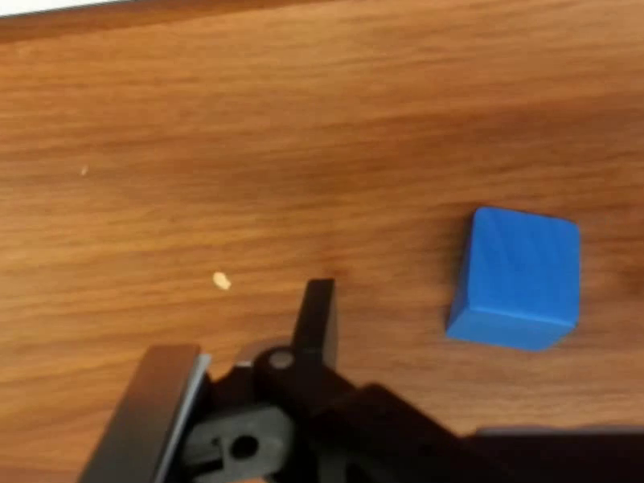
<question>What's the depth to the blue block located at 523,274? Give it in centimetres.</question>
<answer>15.0</answer>
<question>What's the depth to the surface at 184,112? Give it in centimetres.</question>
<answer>16.6</answer>
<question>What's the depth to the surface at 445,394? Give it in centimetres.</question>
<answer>17.7</answer>
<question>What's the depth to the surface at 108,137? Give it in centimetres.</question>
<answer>17.1</answer>
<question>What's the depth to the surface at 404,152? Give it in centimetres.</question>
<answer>16.0</answer>
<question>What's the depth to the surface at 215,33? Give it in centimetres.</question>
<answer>15.9</answer>
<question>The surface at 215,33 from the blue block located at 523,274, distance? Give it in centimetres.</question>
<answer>10.3</answer>
